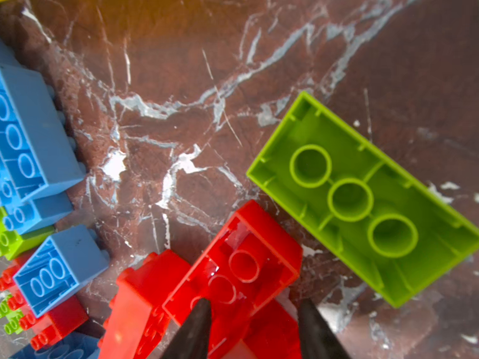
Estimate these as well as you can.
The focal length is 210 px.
- I want to touch the lime green lego located at (x=400, y=237). How should I move, in my own frame?
1. left by 4.7 centimetres, up by 4.3 centimetres, back by 0.7 centimetres
2. left by 4.7 centimetres, down by 4.3 centimetres, back by 0.7 centimetres
3. right by 4.7 centimetres, down by 4.3 centimetres, back by 0.7 centimetres
4. right by 4.7 centimetres, up by 4.3 centimetres, back by 0.7 centimetres
- 4. right by 4.7 centimetres, up by 4.3 centimetres, back by 0.7 centimetres
- Give the horizontal offset in the image from the fingertips to the blue brick located at (x=69, y=259).
1. left by 10.9 centimetres
2. right by 10.9 centimetres
- 1. left by 10.9 centimetres
- the depth at the blue brick located at (x=69, y=259)?
1. 7.4 centimetres
2. 2.6 centimetres
3. 12.5 centimetres
4. 4.4 centimetres
- 3. 12.5 centimetres
